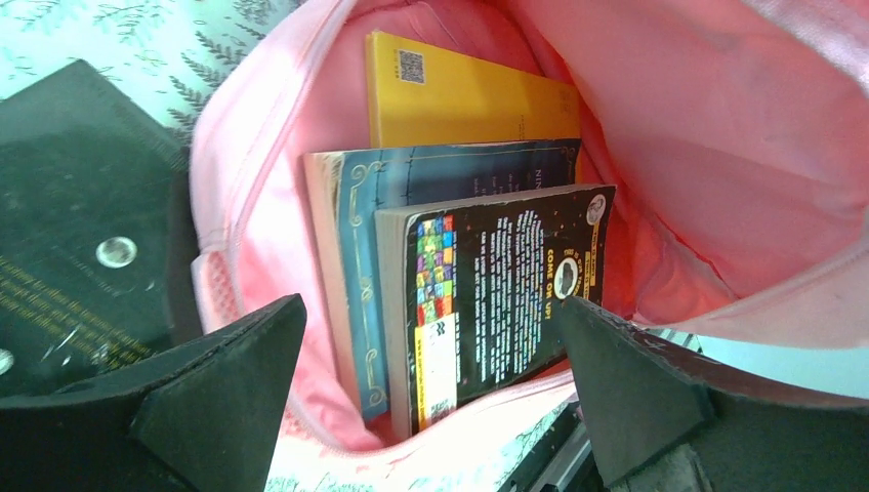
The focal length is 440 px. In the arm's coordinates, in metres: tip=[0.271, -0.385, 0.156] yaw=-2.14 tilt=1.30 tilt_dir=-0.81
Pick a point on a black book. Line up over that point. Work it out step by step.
Black book: pixel (91, 159)
Where the gripper would land: (316, 334)
Gap right in the picture ≈ -0.102 m
Gap up in the picture ≈ 0.075 m
Picture right, in the arm's axes = (cos(yaw), sin(yaw)) = (cos(-2.14), sin(-2.14)) = (-0.539, -0.842)
Picture up, in the arm's axes = (-sin(yaw), cos(yaw)) = (0.842, -0.539)
Move = gap right · picture right + gap up · picture up = -0.102 · (-0.539, -0.842) + 0.075 · (0.842, -0.539) = (0.118, 0.045) m
Goal = tip + move = (0.271, -0.385) + (0.118, 0.045) = (0.389, -0.340) m
Distance to move = √(0.118² + 0.045²) = 0.126 m
Lined up before moving (within 0.02 m)? 0.126 ≥ 0.02, so no
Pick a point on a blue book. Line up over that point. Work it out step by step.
Blue book: pixel (363, 181)
Where the gripper would land: (316, 334)
Gap right in the picture ≈ 0.004 m
Gap up in the picture ≈ 0.070 m
Picture right, in the arm's axes = (cos(yaw), sin(yaw)) = (cos(-2.14), sin(-2.14)) = (-0.539, -0.842)
Picture up, in the arm's axes = (-sin(yaw), cos(yaw)) = (0.842, -0.539)
Move = gap right · picture right + gap up · picture up = 0.004 · (-0.539, -0.842) + 0.070 · (0.842, -0.539) = (0.057, -0.041) m
Goal = tip + move = (0.271, -0.385) + (0.057, -0.041) = (0.328, -0.426) m
Distance to move = √(0.057² + (-0.041)²) = 0.070 m
Lined up before moving (within 0.02 m)? 0.070 ≥ 0.02, so no
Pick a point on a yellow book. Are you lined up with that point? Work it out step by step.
Yellow book: pixel (448, 97)
Where the gripper would land: (316, 334)
Gap right in the picture ≈ 0.067 m
Gap up in the picture ≈ 0.158 m
Picture right, in the arm's axes = (cos(yaw), sin(yaw)) = (cos(-2.14), sin(-2.14)) = (-0.539, -0.842)
Picture up, in the arm's axes = (-sin(yaw), cos(yaw)) = (0.842, -0.539)
Move = gap right · picture right + gap up · picture up = 0.067 · (-0.539, -0.842) + 0.158 · (0.842, -0.539) = (0.097, -0.142) m
Goal = tip + move = (0.271, -0.385) + (0.097, -0.142) = (0.368, -0.527) m
Distance to move = √(0.097² + (-0.142)²) = 0.172 m
Lined up (within 0.02 m)? 0.172 ≥ 0.02, so no
